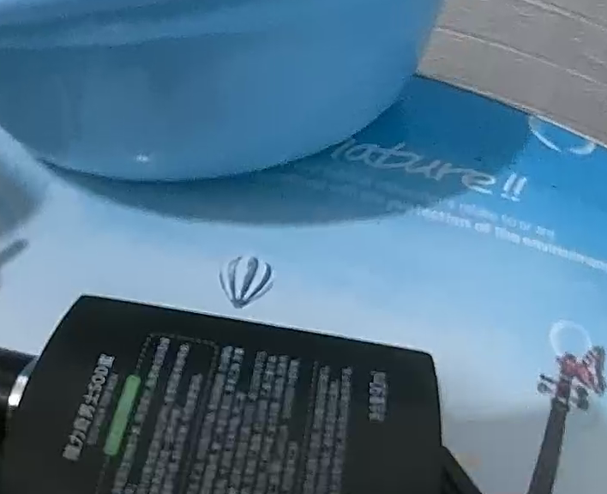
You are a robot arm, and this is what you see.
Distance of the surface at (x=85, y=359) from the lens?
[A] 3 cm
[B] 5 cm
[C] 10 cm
[C]
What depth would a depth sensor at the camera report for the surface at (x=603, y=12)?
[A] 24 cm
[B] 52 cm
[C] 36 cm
[B]
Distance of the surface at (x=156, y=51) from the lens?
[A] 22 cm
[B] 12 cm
[B]
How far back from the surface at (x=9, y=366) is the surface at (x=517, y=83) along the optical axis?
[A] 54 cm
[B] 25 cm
[A]
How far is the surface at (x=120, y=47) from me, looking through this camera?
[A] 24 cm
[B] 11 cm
[B]
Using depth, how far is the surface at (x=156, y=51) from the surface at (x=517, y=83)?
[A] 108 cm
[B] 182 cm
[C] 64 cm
[C]
